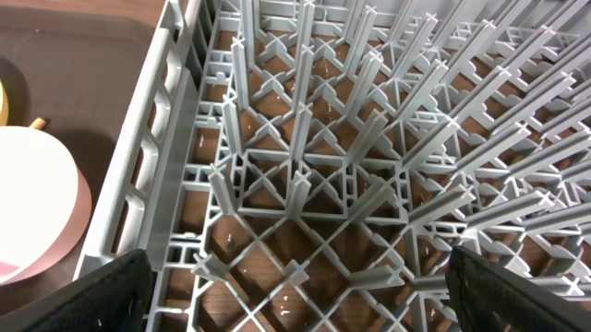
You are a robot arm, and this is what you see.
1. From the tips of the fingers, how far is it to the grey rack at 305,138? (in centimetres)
14.8
